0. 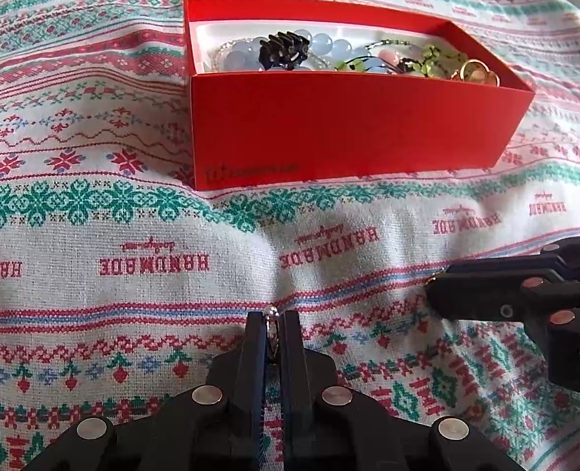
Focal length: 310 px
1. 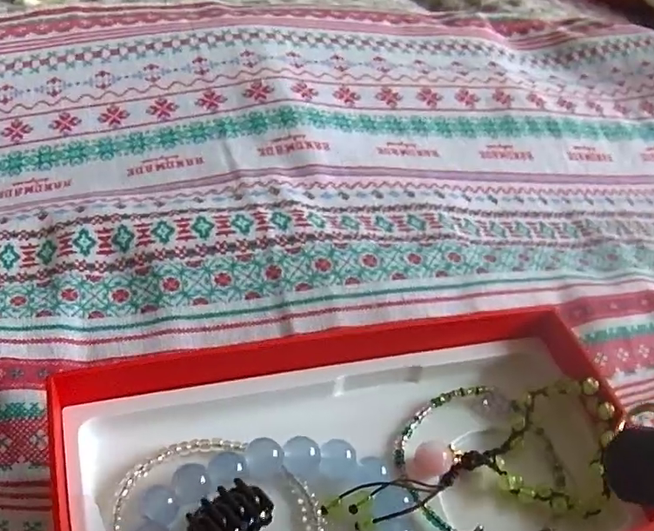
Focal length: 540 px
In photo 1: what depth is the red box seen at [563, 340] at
22.5 centimetres.
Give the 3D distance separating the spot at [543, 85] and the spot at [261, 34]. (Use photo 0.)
30.9 centimetres.
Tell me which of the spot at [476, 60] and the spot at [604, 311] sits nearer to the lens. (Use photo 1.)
The spot at [604, 311].
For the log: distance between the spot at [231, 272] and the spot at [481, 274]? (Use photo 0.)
9.3 centimetres.
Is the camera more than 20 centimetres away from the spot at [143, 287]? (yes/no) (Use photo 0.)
No.
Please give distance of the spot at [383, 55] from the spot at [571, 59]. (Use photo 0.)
43.4 centimetres.
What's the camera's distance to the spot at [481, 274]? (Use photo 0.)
12.4 centimetres.
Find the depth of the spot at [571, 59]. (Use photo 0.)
37.2 centimetres.
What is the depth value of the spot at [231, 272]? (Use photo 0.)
13.4 centimetres.
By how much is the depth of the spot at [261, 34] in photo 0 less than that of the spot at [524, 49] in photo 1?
31.5 centimetres.
